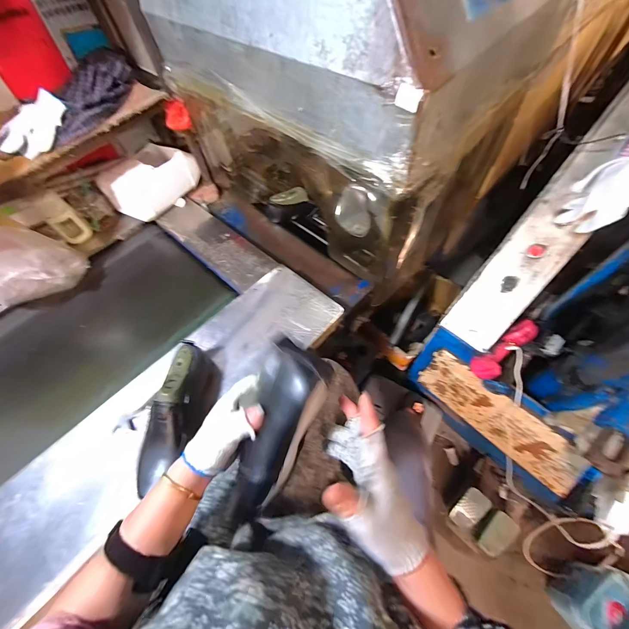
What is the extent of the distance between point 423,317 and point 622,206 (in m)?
0.726

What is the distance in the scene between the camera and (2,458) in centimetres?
82.3

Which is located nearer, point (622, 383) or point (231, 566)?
point (231, 566)

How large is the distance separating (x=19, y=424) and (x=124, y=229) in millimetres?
627

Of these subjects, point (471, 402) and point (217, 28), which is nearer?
point (217, 28)

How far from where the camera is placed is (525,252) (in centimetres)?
71.9

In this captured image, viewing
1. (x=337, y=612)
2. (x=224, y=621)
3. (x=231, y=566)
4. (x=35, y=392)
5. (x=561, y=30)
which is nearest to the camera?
(x=224, y=621)

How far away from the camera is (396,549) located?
0.937 ft

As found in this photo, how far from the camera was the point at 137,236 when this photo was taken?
936 mm

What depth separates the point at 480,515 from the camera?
3.431 feet

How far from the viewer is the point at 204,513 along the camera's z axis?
48.1 cm

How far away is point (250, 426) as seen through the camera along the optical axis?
1.133 feet

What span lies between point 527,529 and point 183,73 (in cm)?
181.5

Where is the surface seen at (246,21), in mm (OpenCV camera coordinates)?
(-114, -491, 499)

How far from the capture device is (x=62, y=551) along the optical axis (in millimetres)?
513

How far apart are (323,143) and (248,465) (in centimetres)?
55.2

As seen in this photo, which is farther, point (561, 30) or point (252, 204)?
point (252, 204)

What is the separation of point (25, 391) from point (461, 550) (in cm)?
157.2

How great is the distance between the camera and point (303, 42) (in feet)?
1.479

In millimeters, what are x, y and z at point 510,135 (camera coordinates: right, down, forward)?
(525, -479, 798)

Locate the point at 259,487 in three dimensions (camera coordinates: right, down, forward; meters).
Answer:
(-0.064, 0.203, 0.349)

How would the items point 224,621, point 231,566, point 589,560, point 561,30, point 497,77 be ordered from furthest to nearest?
point 589,560 > point 561,30 > point 497,77 > point 231,566 > point 224,621

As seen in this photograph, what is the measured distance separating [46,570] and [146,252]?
0.775m
